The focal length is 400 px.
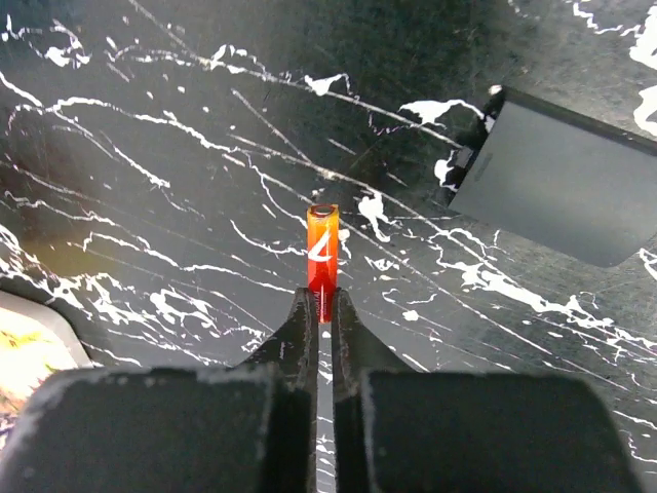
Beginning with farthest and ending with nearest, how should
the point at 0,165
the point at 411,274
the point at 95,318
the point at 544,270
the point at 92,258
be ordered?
the point at 95,318 > the point at 92,258 > the point at 0,165 > the point at 411,274 > the point at 544,270

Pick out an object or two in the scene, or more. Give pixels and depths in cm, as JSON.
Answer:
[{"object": "flat black rectangular cover", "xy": [559, 191], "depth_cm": 11.8}, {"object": "red-orange battery", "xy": [322, 256], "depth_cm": 13.2}]

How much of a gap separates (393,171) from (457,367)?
4.12 inches

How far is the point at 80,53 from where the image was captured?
146mm

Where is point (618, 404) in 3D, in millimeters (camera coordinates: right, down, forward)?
(124, 66, 172)

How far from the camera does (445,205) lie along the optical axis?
13.8 centimetres

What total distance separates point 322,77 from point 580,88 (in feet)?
0.235

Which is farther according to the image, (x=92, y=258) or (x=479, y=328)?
(x=92, y=258)

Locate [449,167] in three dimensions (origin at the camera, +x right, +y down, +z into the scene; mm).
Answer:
(37, -27, 129)

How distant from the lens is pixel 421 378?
1.35 inches

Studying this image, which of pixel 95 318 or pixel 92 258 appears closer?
pixel 92 258

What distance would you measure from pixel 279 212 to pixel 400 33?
8.0 centimetres

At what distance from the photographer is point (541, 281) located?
0.145 meters

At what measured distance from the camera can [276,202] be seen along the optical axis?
0.161 meters

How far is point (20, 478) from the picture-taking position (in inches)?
1.15

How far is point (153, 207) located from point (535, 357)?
0.597 feet

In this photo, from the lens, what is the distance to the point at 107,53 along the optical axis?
0.142 meters

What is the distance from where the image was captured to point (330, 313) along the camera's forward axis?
0.386ft
